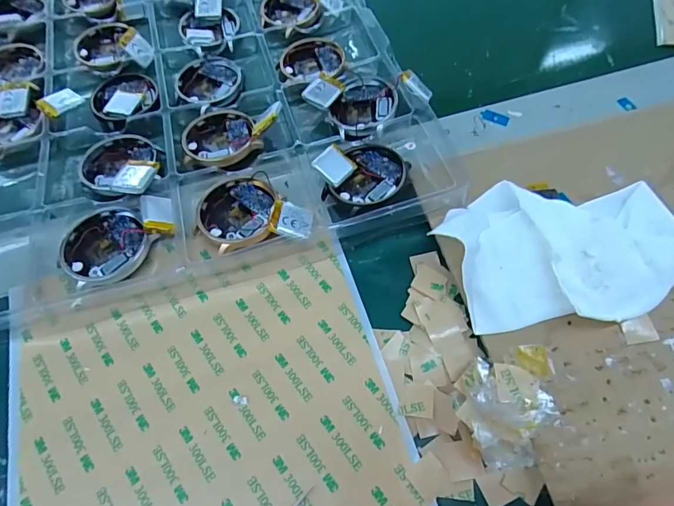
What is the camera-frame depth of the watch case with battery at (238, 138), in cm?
26.6
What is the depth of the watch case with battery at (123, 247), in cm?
23.4
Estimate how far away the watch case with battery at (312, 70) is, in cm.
29.4
